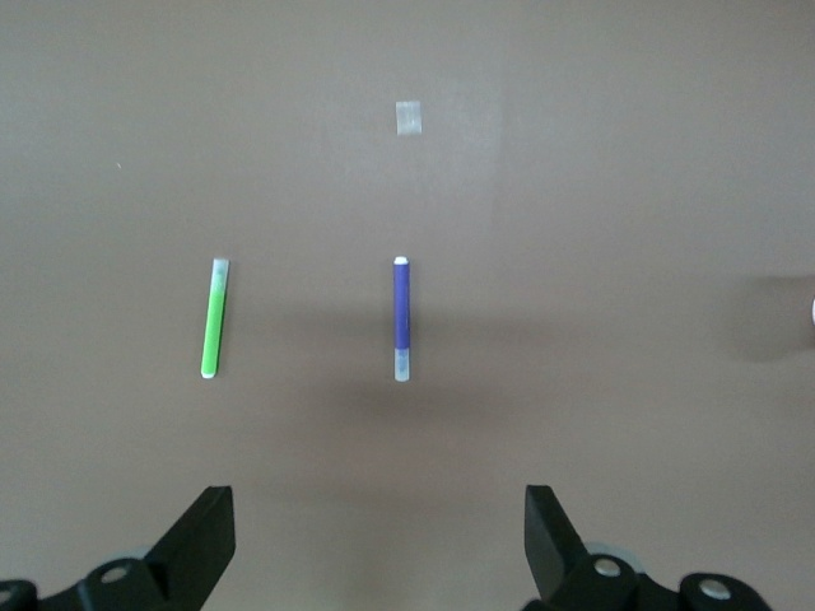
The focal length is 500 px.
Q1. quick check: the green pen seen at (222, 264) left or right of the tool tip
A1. Left

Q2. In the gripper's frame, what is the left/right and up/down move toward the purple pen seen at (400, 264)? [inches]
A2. 0.1 inches left / 3.1 inches up

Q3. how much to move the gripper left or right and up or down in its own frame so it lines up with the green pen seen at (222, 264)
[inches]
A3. 7.5 inches left / 3.2 inches up

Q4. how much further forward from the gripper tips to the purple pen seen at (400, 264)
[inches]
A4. Approx. 13.9 inches

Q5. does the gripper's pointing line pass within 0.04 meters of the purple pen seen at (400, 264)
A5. No

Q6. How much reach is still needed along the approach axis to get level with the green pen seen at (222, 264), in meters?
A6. Approx. 0.366 meters

